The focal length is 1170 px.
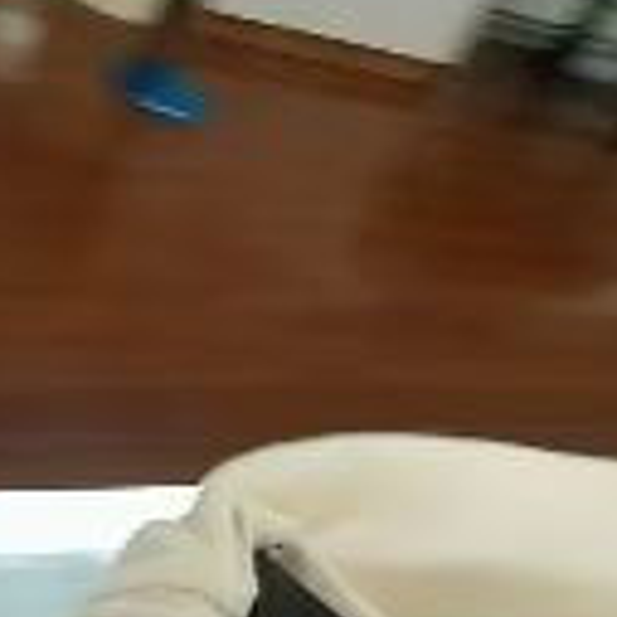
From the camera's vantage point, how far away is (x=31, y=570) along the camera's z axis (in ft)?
2.467

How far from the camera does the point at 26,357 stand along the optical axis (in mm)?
901

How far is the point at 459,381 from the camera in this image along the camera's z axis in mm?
1157

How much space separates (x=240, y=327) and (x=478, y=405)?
0.255 metres

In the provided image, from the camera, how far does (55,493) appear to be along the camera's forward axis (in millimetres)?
814

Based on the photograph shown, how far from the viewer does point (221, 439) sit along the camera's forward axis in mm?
935

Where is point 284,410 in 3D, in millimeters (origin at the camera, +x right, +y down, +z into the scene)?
(-21, 87, 998)

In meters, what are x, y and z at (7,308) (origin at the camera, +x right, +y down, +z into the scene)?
(-0.242, 0.000, 0.932)

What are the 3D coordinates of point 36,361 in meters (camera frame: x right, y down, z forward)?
(-0.212, 0.041, 0.903)

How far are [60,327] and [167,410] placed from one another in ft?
0.365

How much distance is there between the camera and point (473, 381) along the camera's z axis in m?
1.169

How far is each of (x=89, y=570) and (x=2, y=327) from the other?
0.762ft

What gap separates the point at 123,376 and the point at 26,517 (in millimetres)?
179

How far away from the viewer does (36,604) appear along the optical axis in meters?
0.735

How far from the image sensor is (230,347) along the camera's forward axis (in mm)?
1027

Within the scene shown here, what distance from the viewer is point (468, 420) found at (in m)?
1.116
